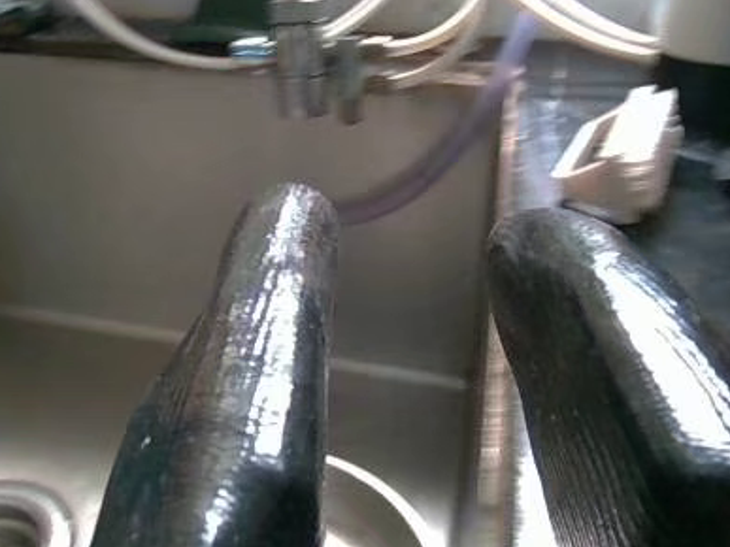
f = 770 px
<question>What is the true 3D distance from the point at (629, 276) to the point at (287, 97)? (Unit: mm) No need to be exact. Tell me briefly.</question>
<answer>277 mm or so.</answer>
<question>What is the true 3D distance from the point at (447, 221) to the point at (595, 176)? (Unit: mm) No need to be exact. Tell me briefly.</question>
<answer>207 mm or so.</answer>
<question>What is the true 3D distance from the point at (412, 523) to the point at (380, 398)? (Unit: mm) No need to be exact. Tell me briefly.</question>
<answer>127 mm or so.</answer>
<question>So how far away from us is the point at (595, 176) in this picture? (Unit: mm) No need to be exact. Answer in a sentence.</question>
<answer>The camera is 264 mm from the point at (595, 176).</answer>
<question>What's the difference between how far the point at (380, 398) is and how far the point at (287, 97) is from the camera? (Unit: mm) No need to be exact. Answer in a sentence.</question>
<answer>Depth difference is 190 mm.</answer>
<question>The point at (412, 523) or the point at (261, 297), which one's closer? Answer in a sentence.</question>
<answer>The nearer one is the point at (261, 297).</answer>
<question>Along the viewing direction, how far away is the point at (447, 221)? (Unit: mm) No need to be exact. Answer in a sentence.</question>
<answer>The point at (447, 221) sits about 470 mm away.</answer>
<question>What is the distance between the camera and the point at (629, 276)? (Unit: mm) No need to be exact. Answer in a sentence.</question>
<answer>That's 74 mm.</answer>
